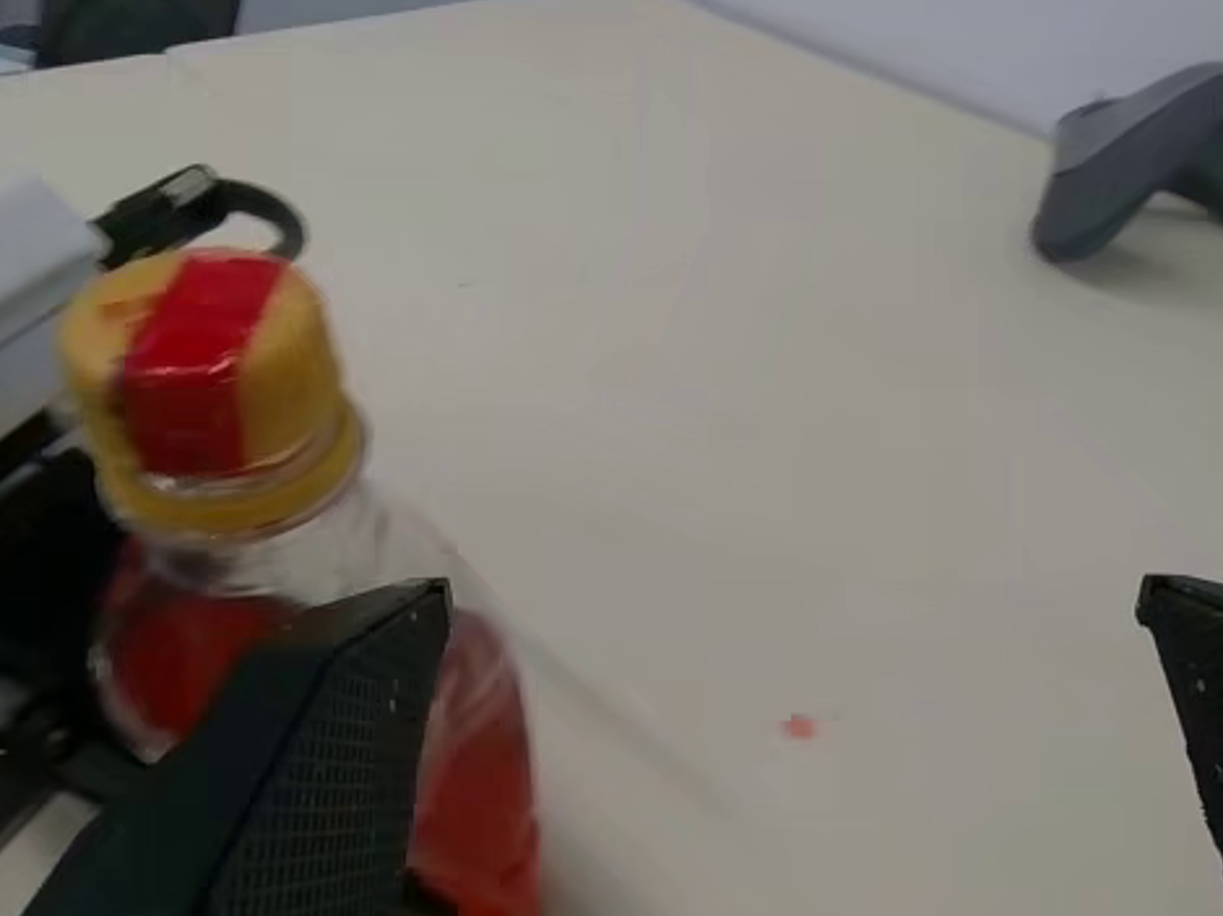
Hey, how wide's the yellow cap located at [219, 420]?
About 2.7 centimetres across.
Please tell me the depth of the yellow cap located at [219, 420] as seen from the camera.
I'd estimate 10.7 centimetres.
